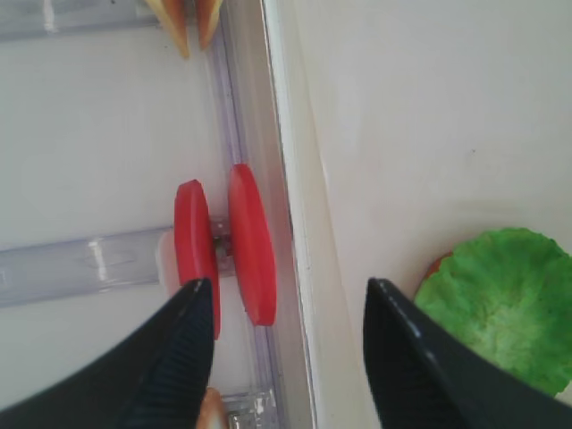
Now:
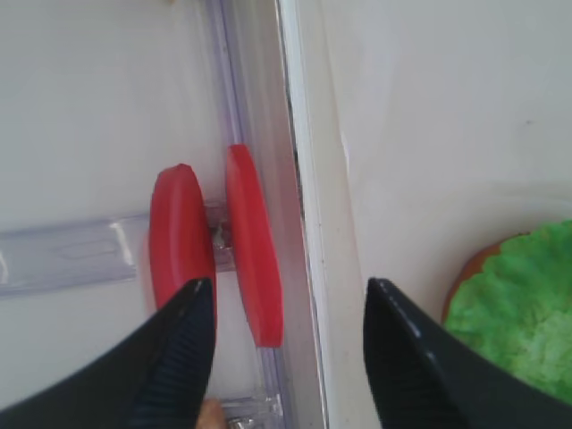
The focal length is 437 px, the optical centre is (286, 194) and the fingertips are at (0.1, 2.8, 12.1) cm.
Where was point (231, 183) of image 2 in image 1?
[233, 198]
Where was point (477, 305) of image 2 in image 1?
[437, 300]
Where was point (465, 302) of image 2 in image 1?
[427, 297]
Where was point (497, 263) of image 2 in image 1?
[450, 263]
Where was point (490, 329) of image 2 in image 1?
[449, 321]
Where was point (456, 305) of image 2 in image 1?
[419, 299]
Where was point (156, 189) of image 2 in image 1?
[178, 199]
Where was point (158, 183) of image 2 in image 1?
[179, 194]
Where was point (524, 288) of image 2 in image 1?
[474, 285]
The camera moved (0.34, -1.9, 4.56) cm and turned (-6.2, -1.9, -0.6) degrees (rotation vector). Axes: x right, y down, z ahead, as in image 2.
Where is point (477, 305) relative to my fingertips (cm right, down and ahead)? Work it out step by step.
Same point in image 1: (437, 300)
Lens distortion: small
Corrected for the turn = (437, 300) rotated by (6.2, 1.9, 0.6) degrees = (449, 254)
Parallax in y = 254 - 305 = -51 px
Pixels from centre = 254 - 194 = 60 px
Depth = (focal length * move down - pixels from centre * move ahead) / parallax = (437 * (-1.9) - 60 * 4.56) / (-51) = (-830.3 - 273.6) / (-51) = -1103.9 / (-51) = 21.6 cm
Right of the camera: about 9.3 cm
Down from the camera: about 5.4 cm
From the fingertips = (right, down, depth) - fingertips = (9.3, 5.4, 21.6) - (0.1, 2.8, 12.1) = (9.2, 2.6, 9.5) cm
Between the fingers? no
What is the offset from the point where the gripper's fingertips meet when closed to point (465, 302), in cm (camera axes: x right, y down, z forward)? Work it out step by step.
Same point in image 1: (427, 297)
Lens distortion: small
Corrected for the turn = (427, 297) rotated by (6.2, 1.9, 0.6) degrees = (439, 251)
Parallax in y = 251 - 302 = -51 px
Pixels from centre = 251 - 194 = 57 px
Depth = (focal length * move down - pixels from centre * move ahead) / parallax = (437 * (-1.9) - 57 * 4.56) / (-51) = (-830.3 - 259.92) / (-51) = -1090.22 / (-51) = 21.4 cm
Right of the camera = (x - centre x) * depth / focal length = (465 - 286) * 21.4 / 437 = 8.8 cm
Down from the camera = (y - centre y) * depth / focal length = (302 - 194) * 21.4 / 437 = 5.3 cm
From the fingertips = (right, down, depth) - fingertips = (8.8, 5.3, 21.4) - (0.1, 2.8, 12.1) = (8.7, 2.5, 9.3) cm
Between the fingers? no
